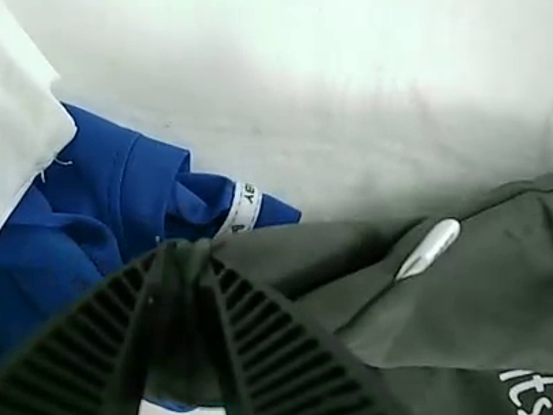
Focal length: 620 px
Input: What depth does the camera see the spot at x=460, y=175 at? Measure in m.
Output: 0.229 meters
Input: Could you check if the spot at x=90, y=104 is closer to the camera than 0.13 meters?
Output: no
Input: How far is the spot at x=471, y=107 to the spot at x=460, y=175? Measure in m.
Output: 0.025 meters
Input: What's the distance to the spot at x=124, y=97 from the camera position? Measure in m.
Output: 0.220 meters
Input: State how much farther from the camera the spot at x=186, y=145 is than the spot at x=12, y=152. Measure in m.
Output: 0.031 meters
Input: Quick one: depth of the spot at x=471, y=107? Measure in m.
Output: 0.222 meters
